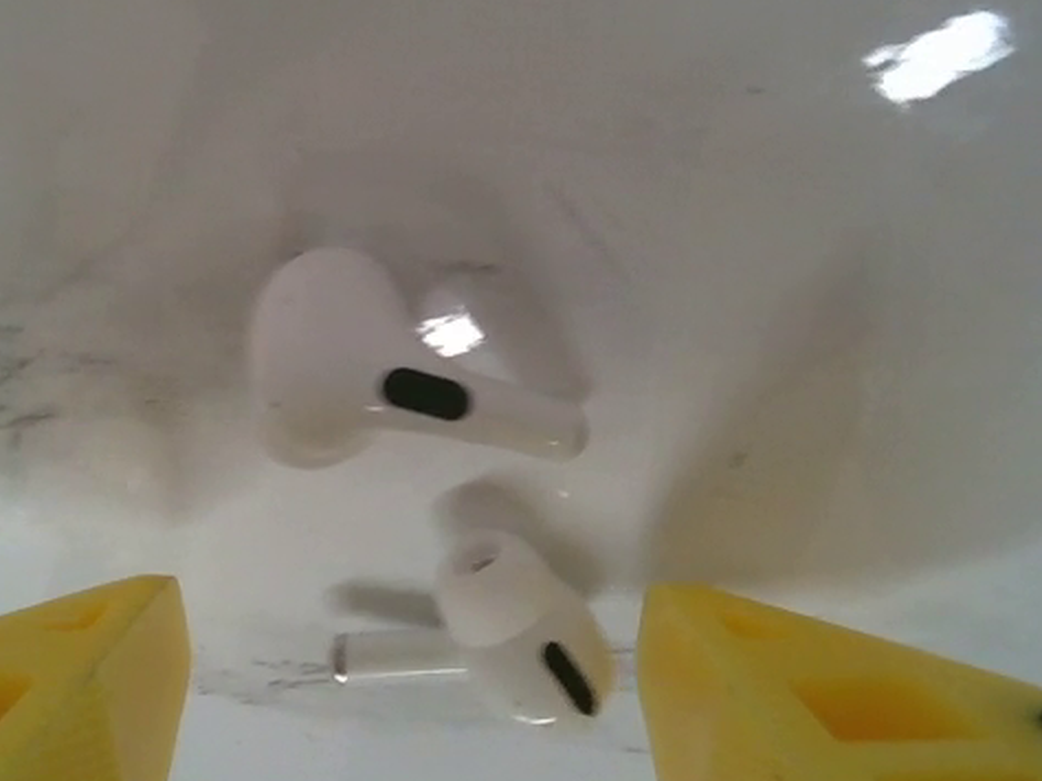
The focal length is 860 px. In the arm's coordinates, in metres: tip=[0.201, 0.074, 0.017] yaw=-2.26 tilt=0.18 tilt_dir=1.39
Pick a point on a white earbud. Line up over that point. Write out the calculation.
White earbud: at (524, 634)
Going straight down, the gripper lands at: (427, 575)
Error right in the image ≈ 0.011 m
Error up in the image ≈ 0.000 m
Image right, in the arm's axes = (cos(yaw), sin(yaw)) = (cos(-2.26), sin(-2.26)) = (-0.636, -0.772)
Image up, in the arm's axes = (-sin(yaw), cos(yaw)) = (0.772, -0.636)
Move = error right · image right + error up · image up = 0.011 · (-0.636, -0.772) + 0.000 · (0.772, -0.636) = (-0.007, -0.008) m
Goal = tip + move = (0.201, 0.074) + (-0.007, -0.008) = (0.194, 0.066) m
Length of the move = √((-0.007)² + (-0.008)²) = 0.011 m
Already lined up (within 0.02 m)? 0.011 < 0.02, so yes
